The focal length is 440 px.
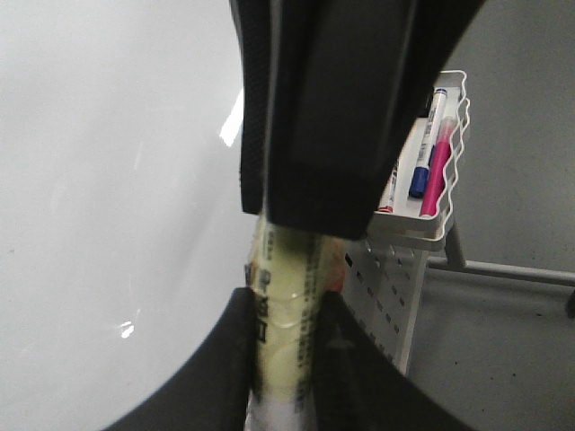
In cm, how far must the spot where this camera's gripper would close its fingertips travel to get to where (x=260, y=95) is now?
6.0

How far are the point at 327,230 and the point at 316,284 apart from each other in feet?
0.068

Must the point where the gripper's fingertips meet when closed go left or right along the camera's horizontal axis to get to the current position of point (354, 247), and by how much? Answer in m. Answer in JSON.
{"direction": "right", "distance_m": 0.072}

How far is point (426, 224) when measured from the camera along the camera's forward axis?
1.451ft

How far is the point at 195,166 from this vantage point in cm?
26.8

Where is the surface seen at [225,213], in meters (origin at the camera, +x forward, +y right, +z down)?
(0.266, -0.037, 0.009)

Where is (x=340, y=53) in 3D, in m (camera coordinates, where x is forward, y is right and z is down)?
(0.080, 0.009, -0.026)

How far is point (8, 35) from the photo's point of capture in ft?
0.806

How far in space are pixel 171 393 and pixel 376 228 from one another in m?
0.427

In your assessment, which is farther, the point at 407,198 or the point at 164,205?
the point at 407,198

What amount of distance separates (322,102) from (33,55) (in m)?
0.231

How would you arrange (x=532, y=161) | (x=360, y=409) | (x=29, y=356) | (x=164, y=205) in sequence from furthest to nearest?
(x=532, y=161), (x=164, y=205), (x=29, y=356), (x=360, y=409)

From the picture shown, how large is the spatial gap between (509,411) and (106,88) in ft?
3.215

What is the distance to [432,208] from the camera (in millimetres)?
445

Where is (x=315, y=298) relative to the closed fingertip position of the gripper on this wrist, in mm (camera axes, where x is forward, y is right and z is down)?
(-14, 7, -10)

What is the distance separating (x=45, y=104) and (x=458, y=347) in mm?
1000

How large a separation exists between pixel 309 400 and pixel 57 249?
6.62 inches

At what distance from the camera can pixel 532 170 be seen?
119.2 cm

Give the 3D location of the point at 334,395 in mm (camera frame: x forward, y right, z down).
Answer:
(81, 8, 36)

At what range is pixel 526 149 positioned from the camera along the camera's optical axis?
122.8cm

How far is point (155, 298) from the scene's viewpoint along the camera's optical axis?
234 mm

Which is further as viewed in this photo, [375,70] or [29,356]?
[29,356]

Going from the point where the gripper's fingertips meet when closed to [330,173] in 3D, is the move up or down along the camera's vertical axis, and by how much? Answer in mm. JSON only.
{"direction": "up", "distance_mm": 38}

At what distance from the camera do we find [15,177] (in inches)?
8.84

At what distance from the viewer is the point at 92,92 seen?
25.6 centimetres

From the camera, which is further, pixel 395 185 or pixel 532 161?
pixel 532 161

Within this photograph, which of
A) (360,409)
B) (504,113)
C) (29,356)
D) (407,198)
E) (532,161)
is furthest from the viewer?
(504,113)
